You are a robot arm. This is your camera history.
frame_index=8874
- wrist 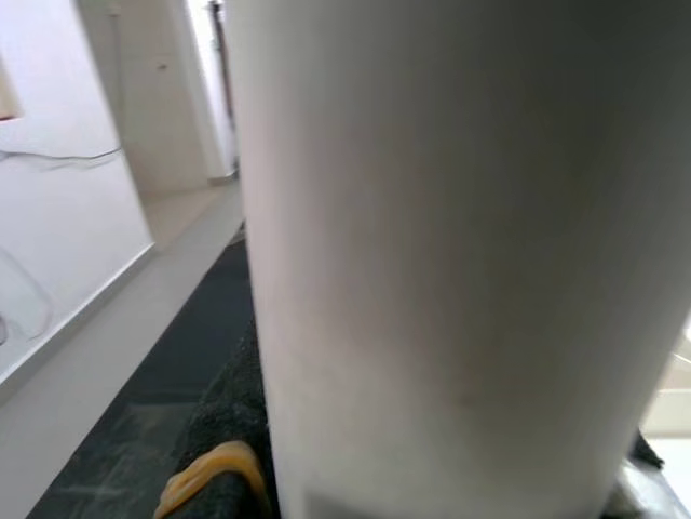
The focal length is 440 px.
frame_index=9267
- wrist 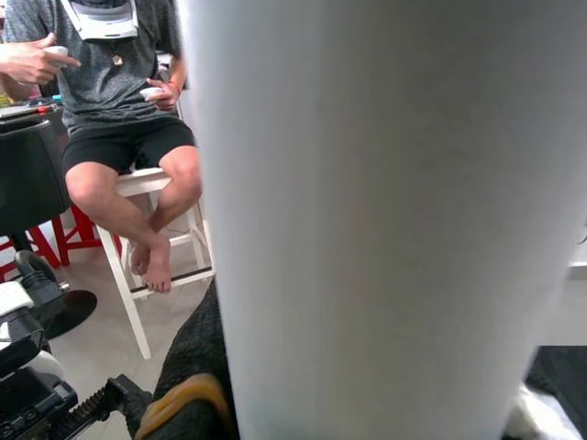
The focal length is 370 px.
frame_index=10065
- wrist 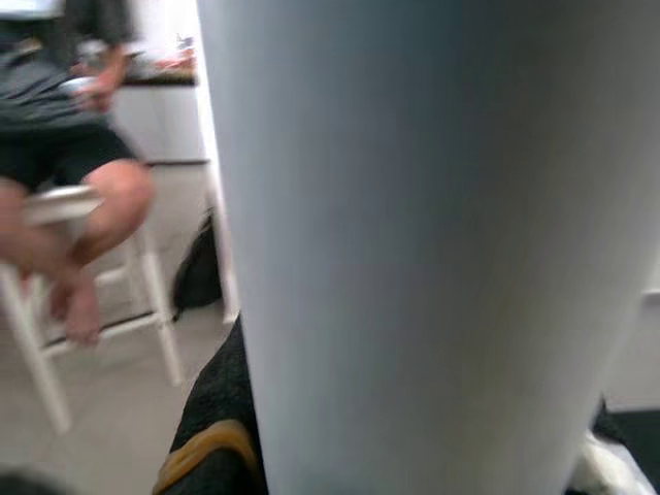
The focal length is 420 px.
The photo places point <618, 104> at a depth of 0.04 m.
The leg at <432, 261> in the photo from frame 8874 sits 0.04 m from the camera.
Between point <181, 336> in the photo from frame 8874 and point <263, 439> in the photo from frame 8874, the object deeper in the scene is point <181, 336> in the photo from frame 8874.
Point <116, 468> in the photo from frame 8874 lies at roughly 0.29 m from the camera.
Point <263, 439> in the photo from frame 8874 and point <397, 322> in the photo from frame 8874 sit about 0.03 m from each other.
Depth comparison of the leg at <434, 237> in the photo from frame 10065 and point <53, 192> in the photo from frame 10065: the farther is point <53, 192> in the photo from frame 10065.
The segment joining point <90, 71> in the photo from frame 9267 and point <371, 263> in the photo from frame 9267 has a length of 1.18 m.
